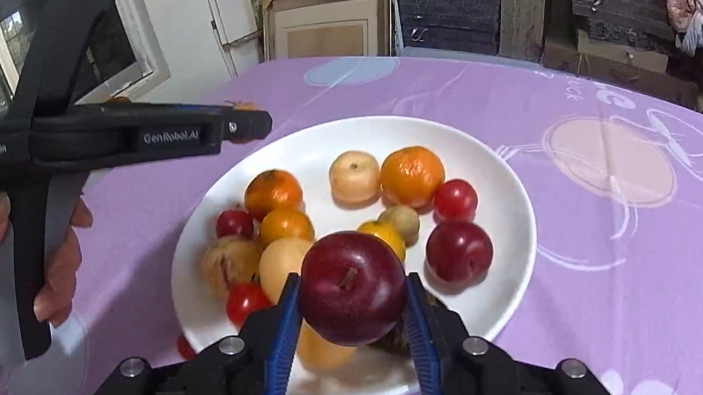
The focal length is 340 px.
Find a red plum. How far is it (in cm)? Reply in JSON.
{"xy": [352, 289], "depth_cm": 10.1}
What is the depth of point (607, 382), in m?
0.13
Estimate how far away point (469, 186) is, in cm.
22.6
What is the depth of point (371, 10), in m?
1.11
